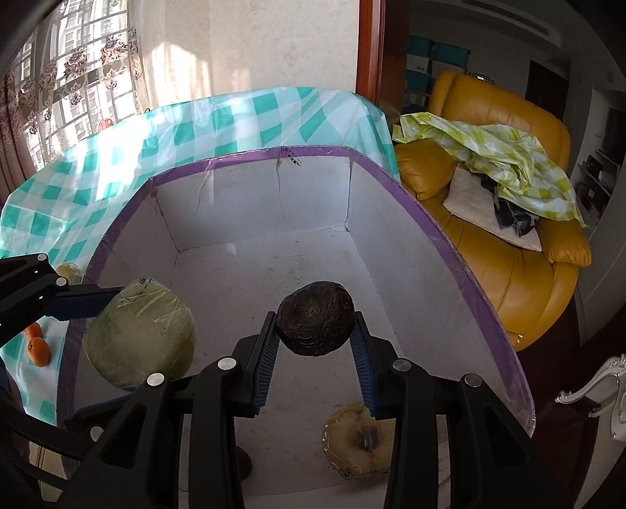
The point at 194,184 lies at roughly 24.6 cm from the camera.
The segment joining the point at 189,227 and the point at 479,126 has a length of 118.4 cm.
Of the point at 362,341 and the point at 334,259, the one in front from the camera's view is the point at 362,341.
